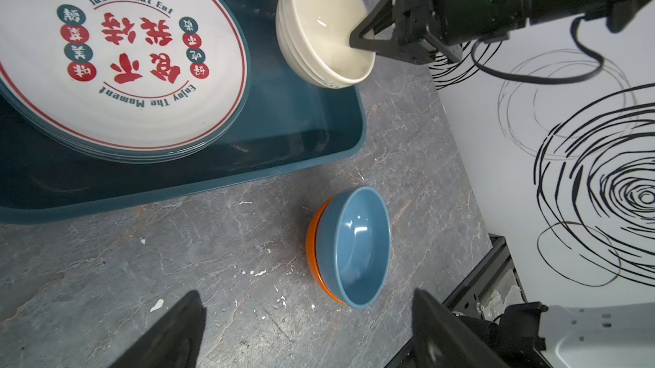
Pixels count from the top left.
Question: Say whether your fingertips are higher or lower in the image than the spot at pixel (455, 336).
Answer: higher

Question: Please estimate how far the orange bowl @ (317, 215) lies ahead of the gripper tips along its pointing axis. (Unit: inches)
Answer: 6.5

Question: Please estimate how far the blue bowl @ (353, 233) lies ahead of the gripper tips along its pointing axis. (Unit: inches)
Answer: 7.4

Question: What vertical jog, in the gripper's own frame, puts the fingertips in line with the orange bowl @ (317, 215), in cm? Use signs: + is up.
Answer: -9.6

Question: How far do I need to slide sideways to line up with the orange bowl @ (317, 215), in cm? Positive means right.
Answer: +1.2

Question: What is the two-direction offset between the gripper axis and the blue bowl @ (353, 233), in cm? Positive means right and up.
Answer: (+5.9, -14.0)

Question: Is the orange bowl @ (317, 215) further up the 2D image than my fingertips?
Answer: yes

